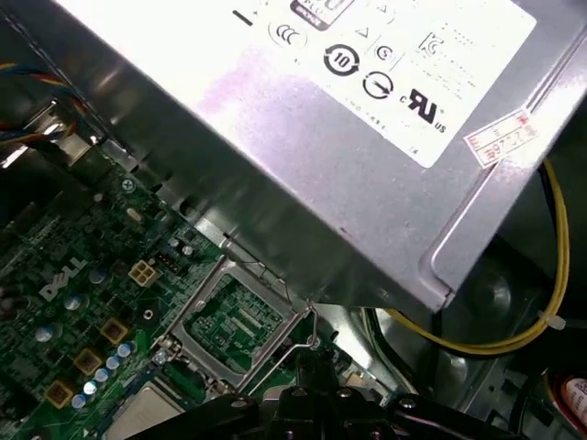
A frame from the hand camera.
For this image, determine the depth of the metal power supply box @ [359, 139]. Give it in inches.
Close to 2.6 inches.
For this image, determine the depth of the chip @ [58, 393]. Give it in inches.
Close to 6.7 inches.
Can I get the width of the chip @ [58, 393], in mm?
That'd be about 12 millimeters.
